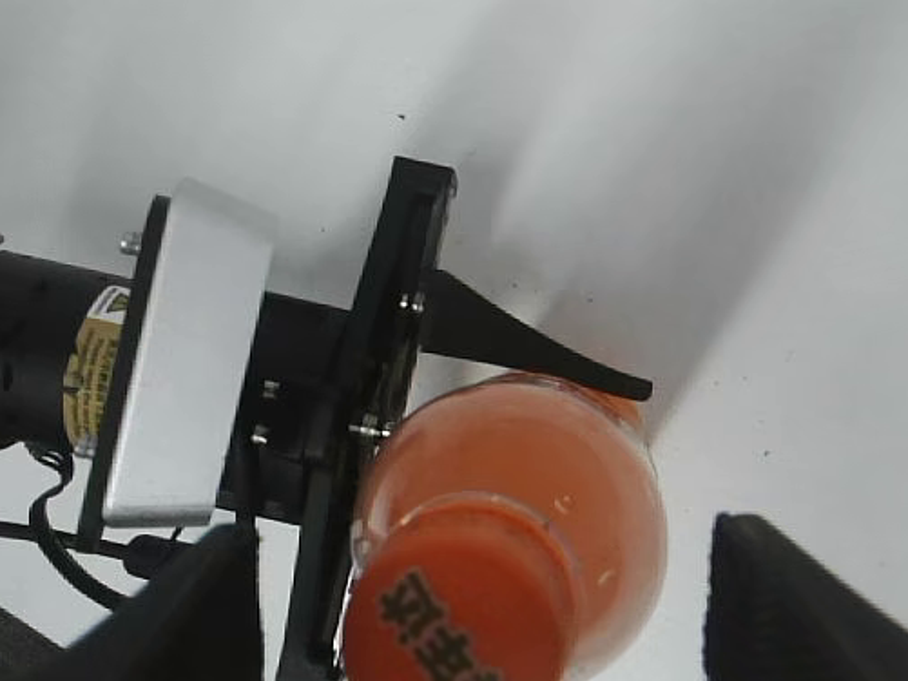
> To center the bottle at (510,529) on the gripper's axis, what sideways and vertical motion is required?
Right by 0.3 cm; up by 1.0 cm.
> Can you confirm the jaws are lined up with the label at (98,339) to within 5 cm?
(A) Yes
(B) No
(B)
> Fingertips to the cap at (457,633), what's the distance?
1.2 cm.
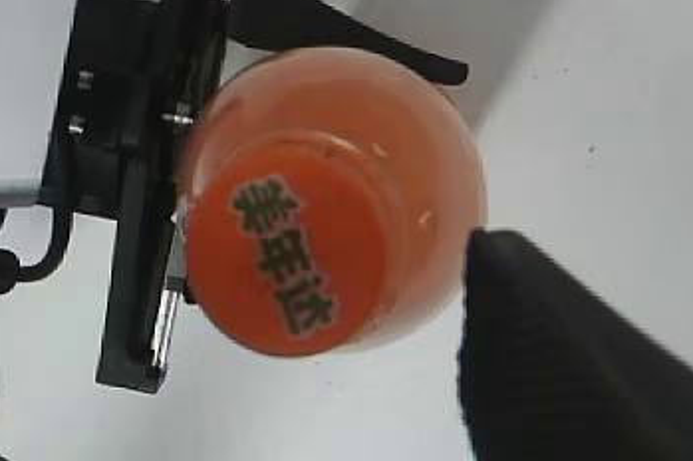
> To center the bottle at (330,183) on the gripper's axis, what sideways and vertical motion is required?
Right by 1.4 cm; up by 1.0 cm.
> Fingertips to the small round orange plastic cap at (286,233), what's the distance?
1.5 cm.
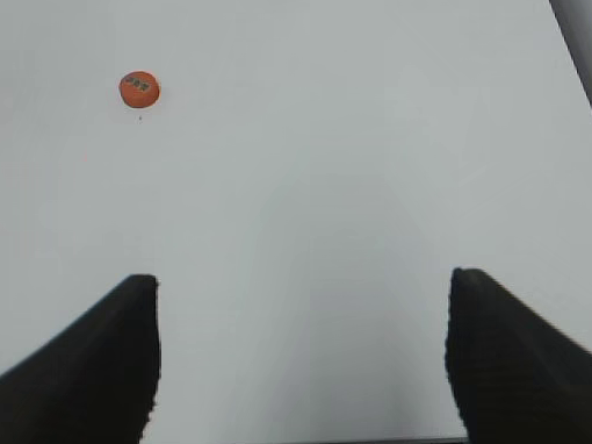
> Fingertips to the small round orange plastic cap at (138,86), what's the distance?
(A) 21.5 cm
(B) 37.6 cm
(B)
